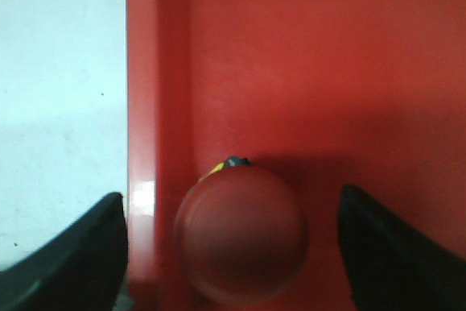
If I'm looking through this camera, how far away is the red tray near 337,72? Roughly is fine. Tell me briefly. Around 0.19 m.
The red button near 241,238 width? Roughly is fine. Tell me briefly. I'd put it at 0.04 m.
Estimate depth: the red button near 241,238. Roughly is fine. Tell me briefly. 0.11 m from the camera.
